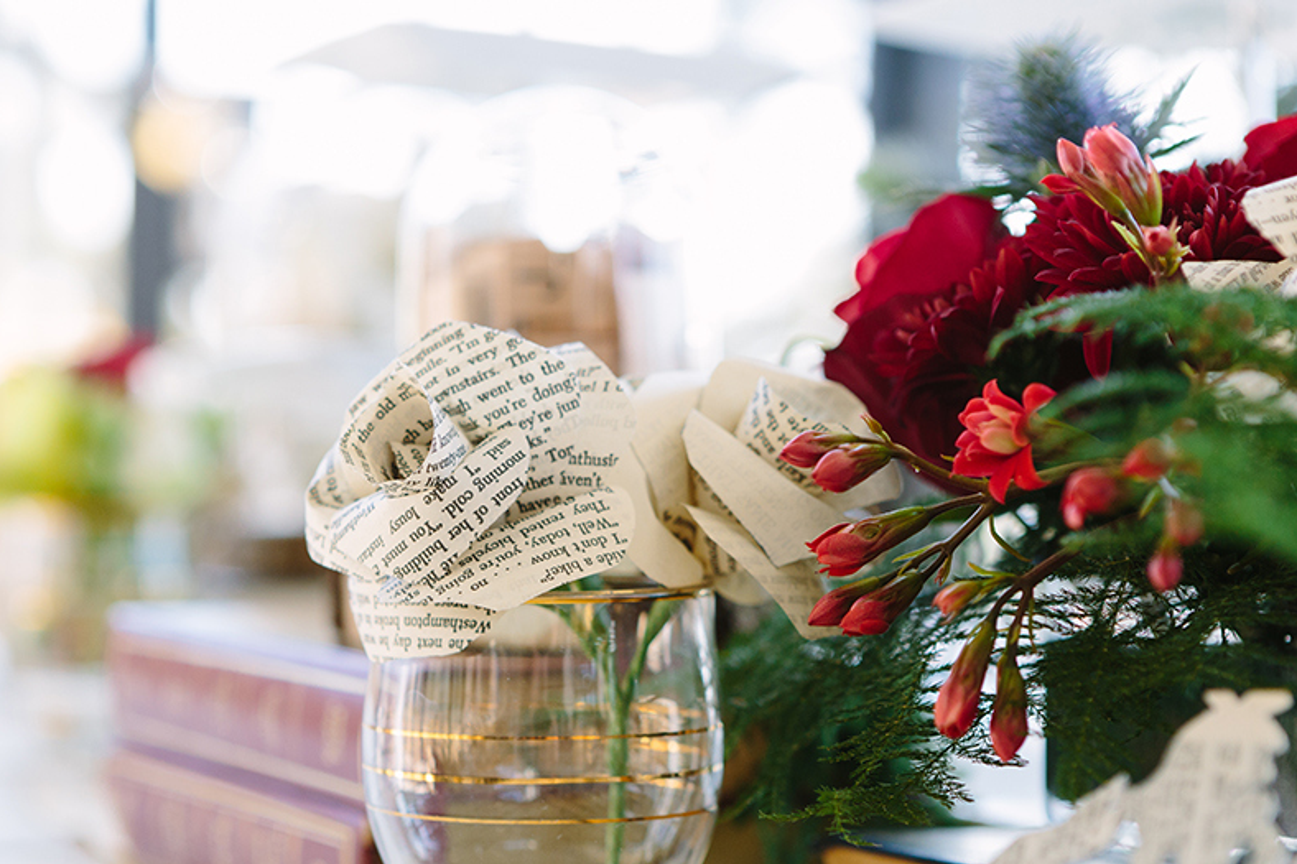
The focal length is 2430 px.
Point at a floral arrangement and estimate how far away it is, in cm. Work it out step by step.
Position in the image: (74, 487)
Opposite edges: (51, 659), (94, 353)
Size in the image = sqrt((94 - 51)**2 + (659 - 353)**2) = 309 px
True size ~ 15.7 cm
Depth = focal length * true size / size in the image = 2430 * 15.7 / 309 = 123.5 cm
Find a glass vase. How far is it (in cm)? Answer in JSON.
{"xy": [548, 818], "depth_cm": 52.9}
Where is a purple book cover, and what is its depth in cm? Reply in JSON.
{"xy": [259, 848], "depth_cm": 66.8}
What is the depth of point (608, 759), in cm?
53.2
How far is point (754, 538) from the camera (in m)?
0.54
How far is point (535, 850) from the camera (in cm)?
52.9
